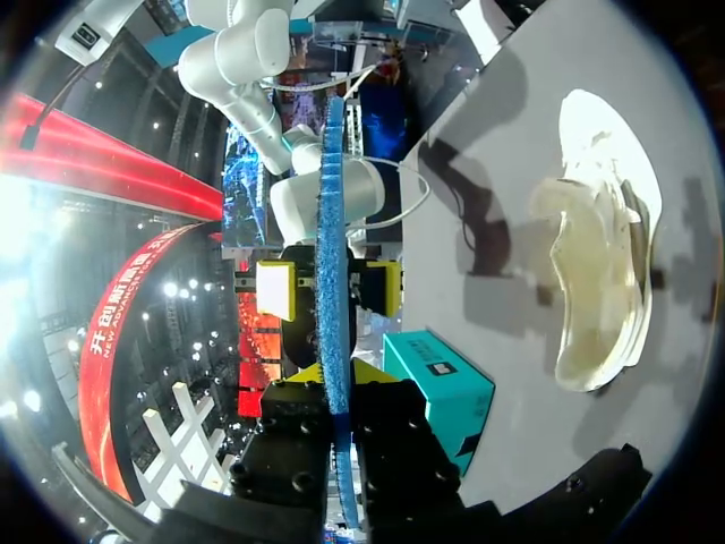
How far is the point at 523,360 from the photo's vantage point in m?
0.29

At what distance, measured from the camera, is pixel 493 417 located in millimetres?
343

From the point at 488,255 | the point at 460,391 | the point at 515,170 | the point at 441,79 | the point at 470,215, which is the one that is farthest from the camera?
the point at 441,79

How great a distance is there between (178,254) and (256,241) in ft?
9.70

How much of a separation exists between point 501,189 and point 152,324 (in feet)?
16.71

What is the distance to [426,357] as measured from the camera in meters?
0.52

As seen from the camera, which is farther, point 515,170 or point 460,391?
point 460,391

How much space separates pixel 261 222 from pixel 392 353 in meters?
2.27

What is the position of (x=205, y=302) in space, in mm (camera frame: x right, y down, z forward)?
(-3525, 722, 4848)

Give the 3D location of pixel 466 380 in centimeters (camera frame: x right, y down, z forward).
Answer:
(21.5, 21.1, 39.5)

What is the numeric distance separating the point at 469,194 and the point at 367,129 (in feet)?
7.66

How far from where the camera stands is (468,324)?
1.580 ft

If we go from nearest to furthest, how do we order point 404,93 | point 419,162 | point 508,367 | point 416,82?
point 508,367 → point 419,162 → point 416,82 → point 404,93

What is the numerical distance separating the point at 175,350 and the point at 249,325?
2.15m

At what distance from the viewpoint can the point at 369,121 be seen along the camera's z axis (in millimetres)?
2327

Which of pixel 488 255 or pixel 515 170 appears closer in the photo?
pixel 515 170

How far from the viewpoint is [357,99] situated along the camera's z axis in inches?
92.46

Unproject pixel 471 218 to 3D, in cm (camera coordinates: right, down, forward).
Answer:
(24.8, -11.3, 45.9)

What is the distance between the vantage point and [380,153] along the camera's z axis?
7.641 ft

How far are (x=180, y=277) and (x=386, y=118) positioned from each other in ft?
15.56

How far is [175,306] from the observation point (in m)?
3.89

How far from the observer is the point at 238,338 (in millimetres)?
5587
